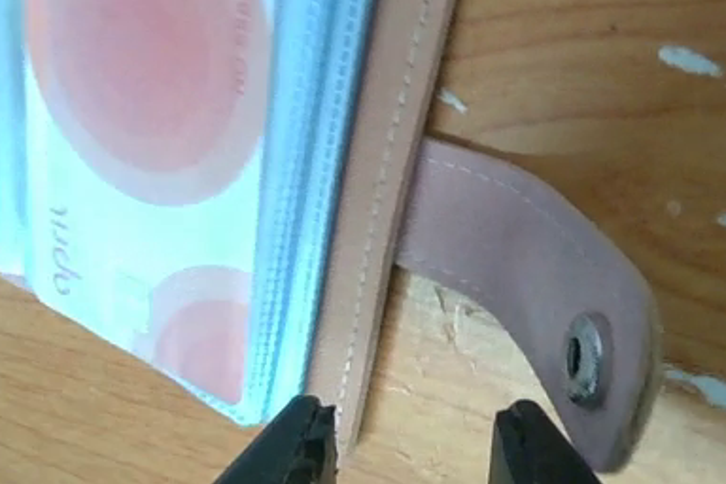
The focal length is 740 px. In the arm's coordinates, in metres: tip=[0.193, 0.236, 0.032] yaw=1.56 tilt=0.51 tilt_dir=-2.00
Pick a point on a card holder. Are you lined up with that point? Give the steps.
Card holder: at (362, 195)
Going straight down, the gripper lands at: (491, 347)
Offset right in the image ≈ -0.018 m
Offset up in the image ≈ 0.024 m
Image right, in the arm's axes = (cos(yaw), sin(yaw)) = (cos(1.56), sin(1.56)) = (0.011, 1.000)
Image up, in the arm's axes = (-sin(yaw), cos(yaw)) = (-1.000, 0.011)
Move = offset right × image right + offset up × image up = -0.018 × (0.011, 1.000) + 0.024 × (-1.000, 0.011) = (-0.024, -0.018) m
New position = tip + move = (0.193, 0.236) + (-0.024, -0.018) = (0.169, 0.218) m
Length of the move = √((-0.024)² + (-0.018)²) = 0.030 m
Lined up (within 0.02 m)? 0.030 ≥ 0.02, so no
